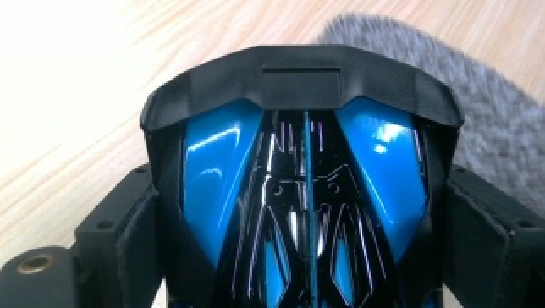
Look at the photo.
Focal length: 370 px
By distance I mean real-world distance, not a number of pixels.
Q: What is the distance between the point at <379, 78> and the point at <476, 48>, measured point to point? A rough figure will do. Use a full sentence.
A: distance from the point at <379, 78> to the point at <476, 48> is roughly 11 inches
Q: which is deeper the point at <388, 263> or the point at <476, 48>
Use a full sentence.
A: Between the point at <476, 48> and the point at <388, 263>, the one that lies farther from the camera is the point at <476, 48>.
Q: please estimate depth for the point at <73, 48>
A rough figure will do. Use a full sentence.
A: The camera is separated from the point at <73, 48> by 10 inches.
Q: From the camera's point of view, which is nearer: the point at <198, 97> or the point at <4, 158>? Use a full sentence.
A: Between the point at <198, 97> and the point at <4, 158>, the one more in the foreground is the point at <198, 97>.
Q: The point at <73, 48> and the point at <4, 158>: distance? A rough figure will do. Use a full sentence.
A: The 3D distance between the point at <73, 48> and the point at <4, 158> comes to 4 inches.
